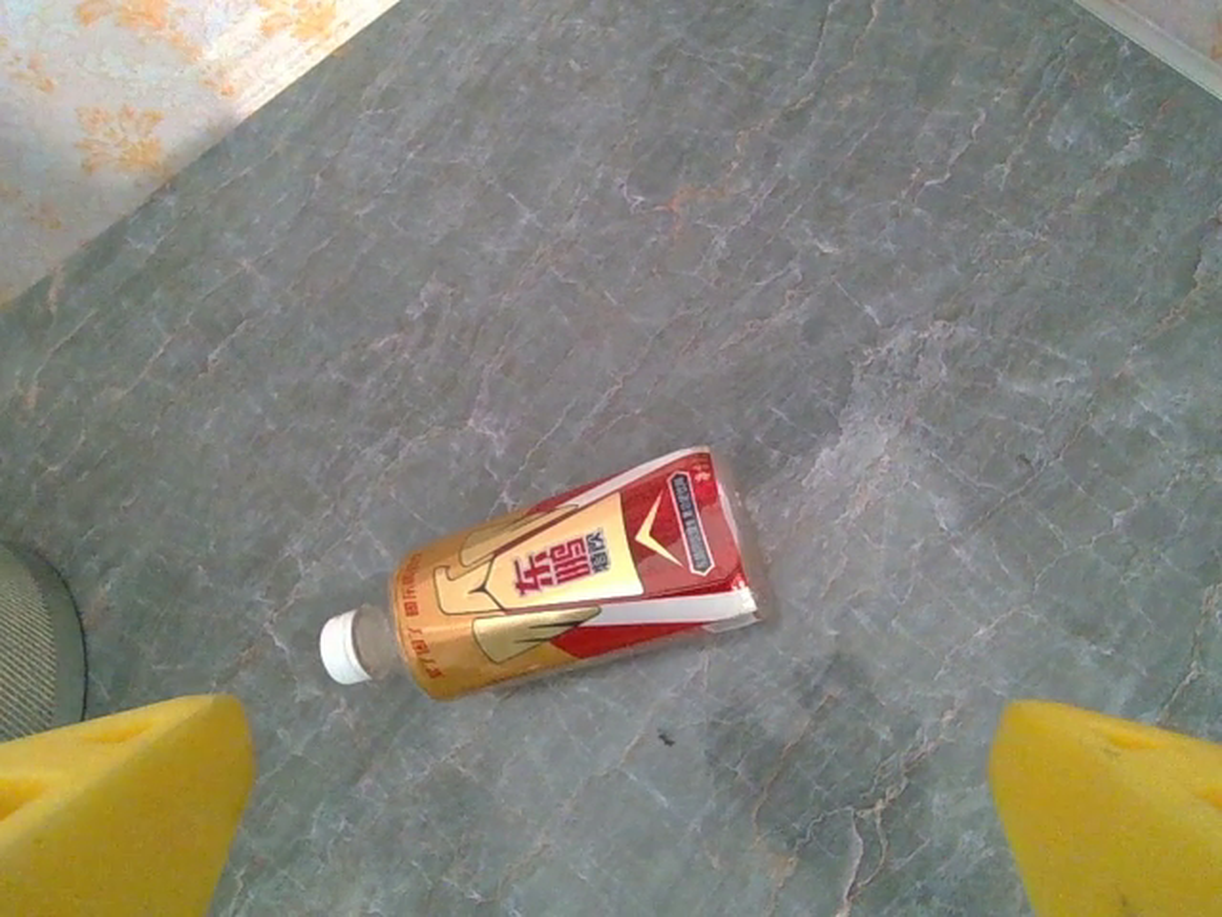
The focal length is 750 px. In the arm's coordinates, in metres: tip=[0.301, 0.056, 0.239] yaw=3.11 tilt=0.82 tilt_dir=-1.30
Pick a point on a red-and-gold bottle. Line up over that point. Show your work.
Red-and-gold bottle: pixel (554, 574)
Spot straight below the gripper: (791, 706)
Error right in the picture ≈ -0.076 m
Error up in the picture ≈ 0.047 m
Picture right, in the arm's axes = (cos(yaw), sin(yaw)) = (cos(3.11), sin(3.11)) = (-1.000, 0.032)
Picture up, in the arm's axes = (-sin(yaw), cos(yaw)) = (-0.032, -1.000)
Move = error right * picture right + error up * picture up = -0.076 * (-1.000, 0.032) + 0.047 * (-0.032, -1.000) = (0.074, -0.049) m
New position = tip + move = (0.301, 0.056) + (0.074, -0.049) = (0.375, 0.007) m
Length of the move = sqrt(0.074^2 + (-0.049)^2) = 0.089 m
Lined up already (within 0.02 m)? 0.089 >= 0.02, so no
